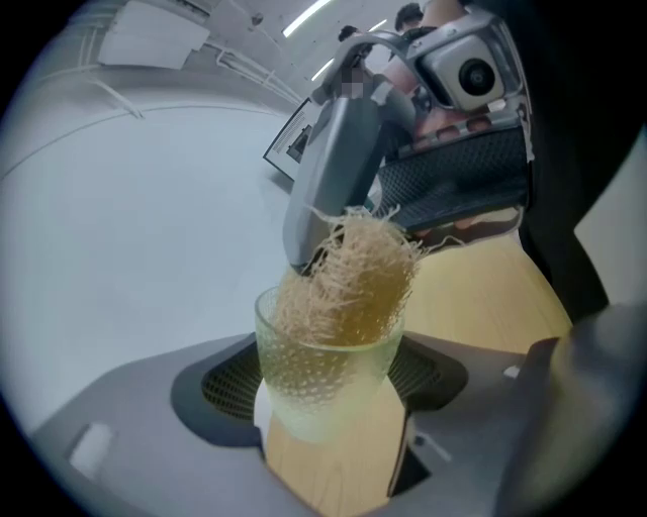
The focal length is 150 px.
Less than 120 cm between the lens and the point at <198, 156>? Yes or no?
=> Yes
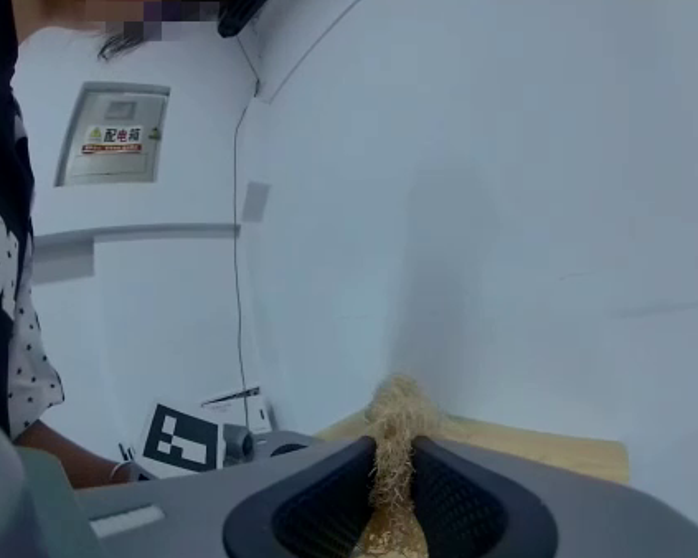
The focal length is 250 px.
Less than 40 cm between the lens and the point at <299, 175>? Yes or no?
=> No
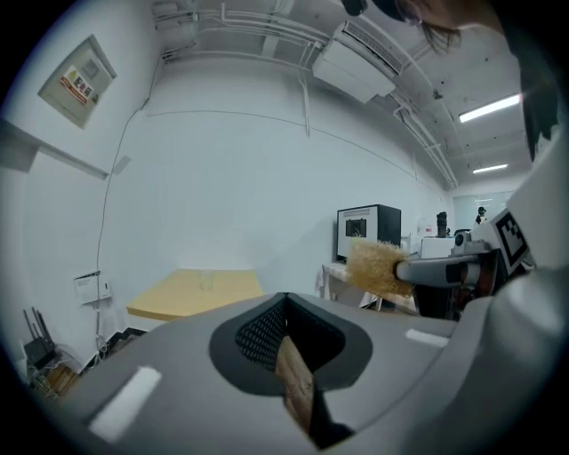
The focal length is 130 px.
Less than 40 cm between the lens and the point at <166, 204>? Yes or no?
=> No
